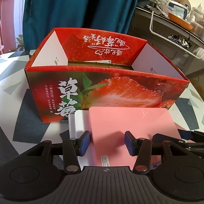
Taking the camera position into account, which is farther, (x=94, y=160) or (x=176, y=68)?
(x=176, y=68)

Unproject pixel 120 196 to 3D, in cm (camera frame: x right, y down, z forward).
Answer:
(0.8, 4.1, 3.9)

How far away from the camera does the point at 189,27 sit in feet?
1.15

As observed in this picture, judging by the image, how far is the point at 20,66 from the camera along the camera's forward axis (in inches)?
12.93

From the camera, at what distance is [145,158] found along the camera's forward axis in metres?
0.07

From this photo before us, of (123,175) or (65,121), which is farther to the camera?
(65,121)

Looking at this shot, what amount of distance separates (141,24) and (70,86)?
107.3 centimetres

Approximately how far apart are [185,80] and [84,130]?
0.769 ft

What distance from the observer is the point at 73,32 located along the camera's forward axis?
28.8 centimetres

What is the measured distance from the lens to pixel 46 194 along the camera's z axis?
0.04 m

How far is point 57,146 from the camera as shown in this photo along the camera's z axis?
9.2 cm

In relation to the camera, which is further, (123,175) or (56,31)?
(56,31)

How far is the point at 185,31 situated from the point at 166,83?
497mm

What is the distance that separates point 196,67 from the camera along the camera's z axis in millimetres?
882

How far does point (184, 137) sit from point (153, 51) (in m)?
0.26

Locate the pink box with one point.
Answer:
[132,125]

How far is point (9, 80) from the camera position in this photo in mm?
274

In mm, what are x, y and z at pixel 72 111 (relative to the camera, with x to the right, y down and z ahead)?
(-51, 15, 201)
